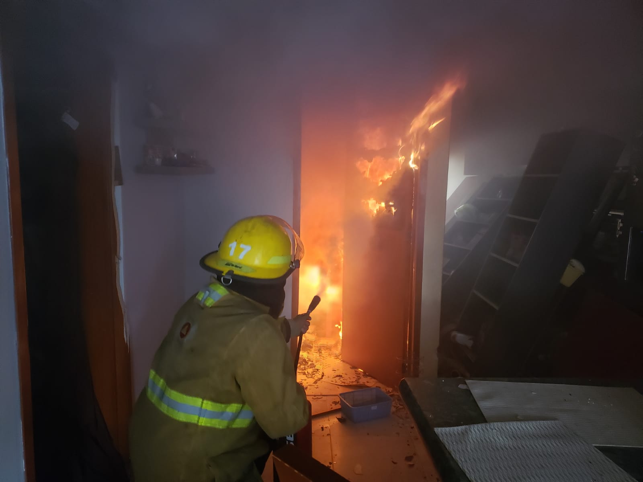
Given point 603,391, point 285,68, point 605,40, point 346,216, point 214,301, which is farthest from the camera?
point 346,216

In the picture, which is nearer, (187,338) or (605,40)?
(187,338)

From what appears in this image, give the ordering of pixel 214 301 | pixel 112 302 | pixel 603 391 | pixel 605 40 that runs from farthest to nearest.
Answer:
pixel 605 40
pixel 112 302
pixel 214 301
pixel 603 391

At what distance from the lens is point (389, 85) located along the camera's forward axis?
10.0ft

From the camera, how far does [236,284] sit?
1512mm

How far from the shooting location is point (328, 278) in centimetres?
404

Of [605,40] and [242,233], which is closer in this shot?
[242,233]

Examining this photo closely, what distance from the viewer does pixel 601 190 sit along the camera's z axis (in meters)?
2.46

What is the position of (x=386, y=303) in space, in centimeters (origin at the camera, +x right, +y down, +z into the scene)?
(50, 49, 322)

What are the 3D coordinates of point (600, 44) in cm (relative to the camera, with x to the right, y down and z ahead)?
(165, -117, 245)

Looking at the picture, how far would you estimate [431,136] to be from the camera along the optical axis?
2.79m

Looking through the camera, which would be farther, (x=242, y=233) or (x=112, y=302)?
(x=112, y=302)

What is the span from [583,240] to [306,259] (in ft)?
7.35

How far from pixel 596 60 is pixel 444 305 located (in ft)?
6.70

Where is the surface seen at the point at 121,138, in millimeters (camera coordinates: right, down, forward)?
(-977, -502, 2020)

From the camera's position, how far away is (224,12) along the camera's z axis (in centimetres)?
235

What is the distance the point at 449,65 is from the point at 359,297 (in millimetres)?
1905

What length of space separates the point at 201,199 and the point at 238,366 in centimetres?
178

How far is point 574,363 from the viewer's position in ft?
8.15

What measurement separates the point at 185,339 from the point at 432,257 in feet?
6.49

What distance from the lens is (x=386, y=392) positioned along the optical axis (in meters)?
3.15

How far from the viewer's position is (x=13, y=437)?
1.23 meters

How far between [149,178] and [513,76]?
8.69 ft
